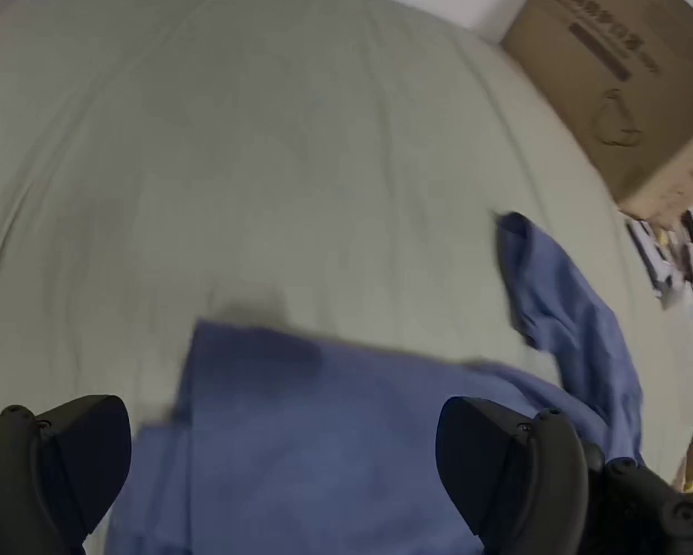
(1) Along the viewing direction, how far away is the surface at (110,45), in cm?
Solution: ~22.3 cm
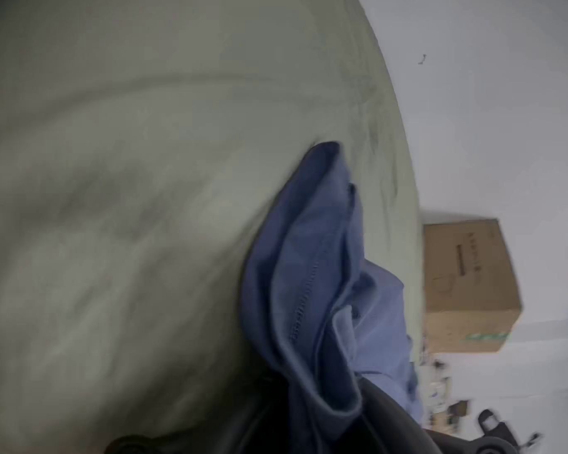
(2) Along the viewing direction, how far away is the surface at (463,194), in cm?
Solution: ~103.2 cm
